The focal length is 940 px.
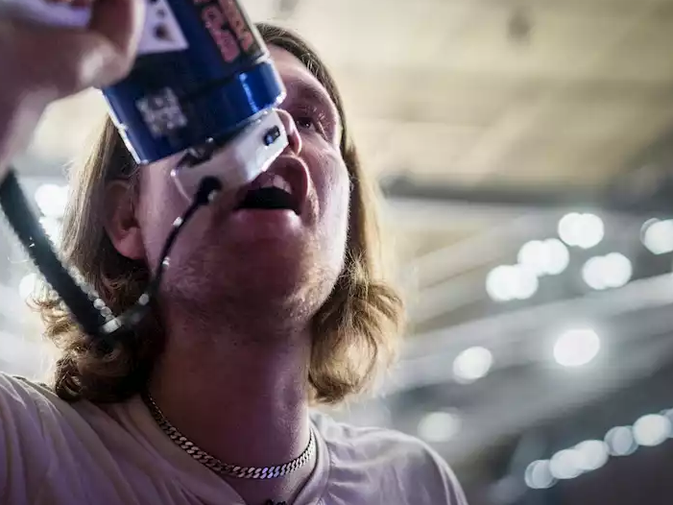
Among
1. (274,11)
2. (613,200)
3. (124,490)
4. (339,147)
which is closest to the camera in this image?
(124,490)

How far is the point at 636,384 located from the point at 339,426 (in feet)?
28.7

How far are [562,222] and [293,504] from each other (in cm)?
513

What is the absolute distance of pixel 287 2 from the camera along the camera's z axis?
429 cm

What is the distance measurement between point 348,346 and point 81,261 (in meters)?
0.40

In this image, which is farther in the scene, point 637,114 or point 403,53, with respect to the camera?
point 637,114

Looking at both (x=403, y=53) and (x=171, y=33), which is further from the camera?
(x=403, y=53)

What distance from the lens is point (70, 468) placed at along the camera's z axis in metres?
0.85

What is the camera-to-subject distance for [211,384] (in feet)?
3.33

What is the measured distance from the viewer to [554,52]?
4912mm

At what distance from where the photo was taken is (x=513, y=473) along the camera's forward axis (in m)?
11.5

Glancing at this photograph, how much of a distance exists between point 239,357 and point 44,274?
32 cm

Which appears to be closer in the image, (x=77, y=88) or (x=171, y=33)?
(x=77, y=88)

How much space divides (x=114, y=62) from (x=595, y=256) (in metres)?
5.79

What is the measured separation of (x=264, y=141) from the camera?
74cm

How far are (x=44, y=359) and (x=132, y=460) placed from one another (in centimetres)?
64

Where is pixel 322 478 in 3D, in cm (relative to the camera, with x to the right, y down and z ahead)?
(-2, 25, 108)

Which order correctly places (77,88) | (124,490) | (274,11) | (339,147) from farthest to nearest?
1. (274,11)
2. (339,147)
3. (124,490)
4. (77,88)

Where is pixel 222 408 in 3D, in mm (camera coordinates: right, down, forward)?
(-122, 165, 1010)

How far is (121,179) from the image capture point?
1159mm

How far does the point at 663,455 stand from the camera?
9.32 meters

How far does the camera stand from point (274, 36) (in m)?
1.27

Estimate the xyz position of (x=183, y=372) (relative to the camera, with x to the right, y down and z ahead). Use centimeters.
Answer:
(-17, 13, 102)
